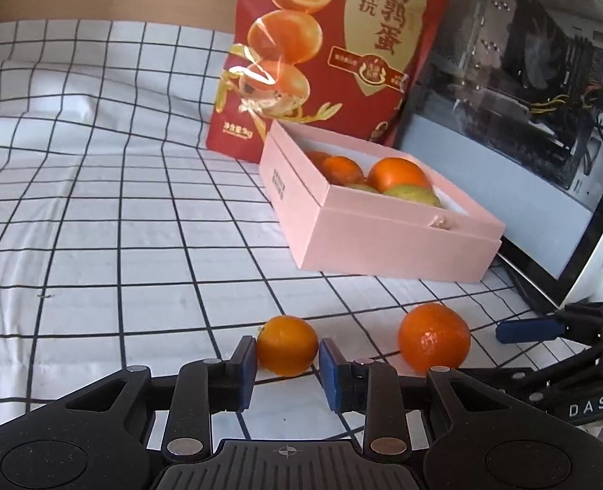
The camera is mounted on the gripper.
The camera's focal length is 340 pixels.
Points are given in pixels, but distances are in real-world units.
<question>Compute the norm of the vector from the spot at pixel [204, 140] to the spot at pixel [455, 397].</question>
<answer>43.1 cm</answer>
<question>nearer the camera? the spot at pixel [134, 113] or the spot at pixel [13, 308]</question>
<answer>the spot at pixel [13, 308]</answer>
<question>Could you estimate how far the spot at pixel [455, 397] is from the camera?</question>
<answer>7.5 cm</answer>
<question>Can you tell how far the spot at pixel [204, 140] is from the camera?</question>
<answer>43.1 cm</answer>
<question>How far is the spot at pixel [158, 363] from me, looking through this camera?</question>
<answer>14.7 cm</answer>
<question>Could you estimate how far the spot at pixel [107, 161] is from the camera?</question>
<answer>32.7 cm</answer>
<question>Can you tell how far the spot at pixel [19, 186] is from the camera?</question>
<answer>23.7 cm</answer>
<question>Measure how far the spot at pixel [134, 113] and the spot at pixel [158, 363] are from each other.</question>
<answer>33.2 cm</answer>
